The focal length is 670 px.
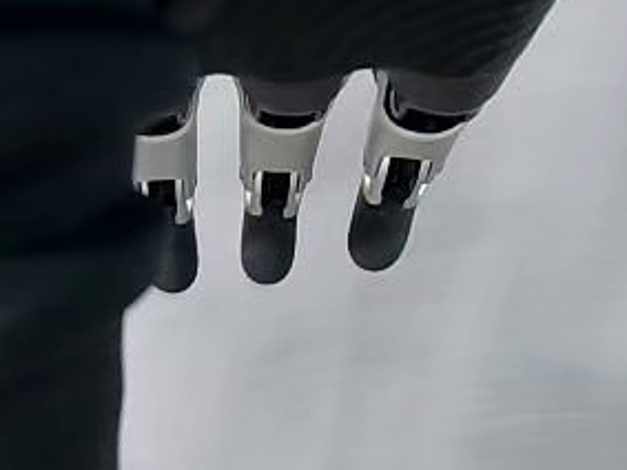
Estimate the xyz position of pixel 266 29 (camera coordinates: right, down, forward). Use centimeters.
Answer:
(-0.5, -2.2, 7.6)

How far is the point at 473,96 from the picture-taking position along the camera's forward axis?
0.384 feet

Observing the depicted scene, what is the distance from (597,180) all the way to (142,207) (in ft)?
2.030

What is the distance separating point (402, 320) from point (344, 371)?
7.3 cm

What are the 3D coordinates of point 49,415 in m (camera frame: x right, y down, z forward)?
(-0.024, 0.017, 0.058)

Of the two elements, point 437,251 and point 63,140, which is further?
point 437,251

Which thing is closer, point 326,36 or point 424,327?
point 326,36

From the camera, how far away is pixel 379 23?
8.0 centimetres

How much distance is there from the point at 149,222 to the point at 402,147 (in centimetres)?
8.7

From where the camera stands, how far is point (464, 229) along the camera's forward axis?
654 millimetres

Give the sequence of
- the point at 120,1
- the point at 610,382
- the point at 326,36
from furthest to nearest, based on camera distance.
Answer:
the point at 610,382 > the point at 326,36 > the point at 120,1

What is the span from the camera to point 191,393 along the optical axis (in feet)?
2.327

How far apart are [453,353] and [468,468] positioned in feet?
0.334

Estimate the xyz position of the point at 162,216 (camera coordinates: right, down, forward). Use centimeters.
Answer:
(-1.5, -0.2, 6.7)

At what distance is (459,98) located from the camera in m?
0.117

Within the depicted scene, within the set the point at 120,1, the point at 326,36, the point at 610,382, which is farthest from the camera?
the point at 610,382

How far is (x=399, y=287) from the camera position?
658 millimetres

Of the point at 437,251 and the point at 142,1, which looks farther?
the point at 437,251

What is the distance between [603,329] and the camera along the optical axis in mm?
574

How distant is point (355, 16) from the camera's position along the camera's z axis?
78 millimetres

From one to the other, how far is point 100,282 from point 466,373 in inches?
22.69

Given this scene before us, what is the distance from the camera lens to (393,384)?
623 mm

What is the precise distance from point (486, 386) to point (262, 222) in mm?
466
